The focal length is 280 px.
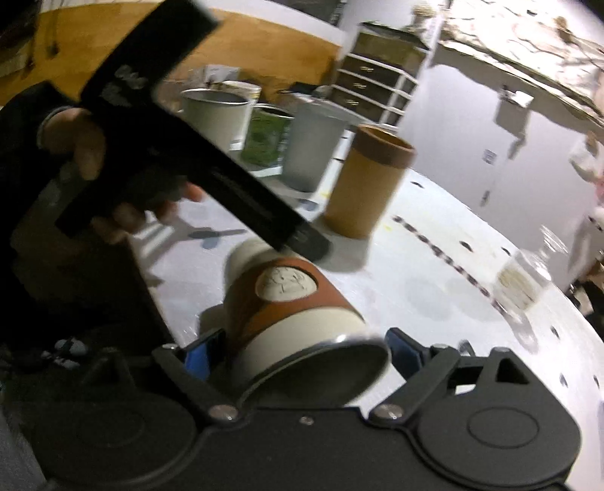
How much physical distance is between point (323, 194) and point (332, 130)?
10.4cm

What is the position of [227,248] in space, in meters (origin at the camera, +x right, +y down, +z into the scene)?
(-0.076, -0.014, 0.255)

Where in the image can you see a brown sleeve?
[289,311]

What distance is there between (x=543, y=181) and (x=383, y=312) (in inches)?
46.08

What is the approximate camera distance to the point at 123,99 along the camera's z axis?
3.75 inches

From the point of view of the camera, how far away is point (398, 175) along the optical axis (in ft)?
0.92

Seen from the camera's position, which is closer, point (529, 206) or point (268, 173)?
point (268, 173)

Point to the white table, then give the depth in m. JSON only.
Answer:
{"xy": [434, 302], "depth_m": 0.292}

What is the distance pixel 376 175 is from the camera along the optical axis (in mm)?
280

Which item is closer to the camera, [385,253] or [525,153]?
[385,253]

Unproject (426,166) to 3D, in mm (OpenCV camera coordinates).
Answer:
(578, -471, 1235)

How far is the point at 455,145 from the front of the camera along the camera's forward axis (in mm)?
1100

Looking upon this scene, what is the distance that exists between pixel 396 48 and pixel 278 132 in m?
1.07

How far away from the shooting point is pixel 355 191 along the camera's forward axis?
0.30m

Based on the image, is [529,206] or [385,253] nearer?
[385,253]

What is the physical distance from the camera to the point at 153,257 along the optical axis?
8.56 inches

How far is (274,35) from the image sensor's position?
1031 mm

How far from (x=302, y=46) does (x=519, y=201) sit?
1312 mm

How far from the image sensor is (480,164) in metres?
1.05
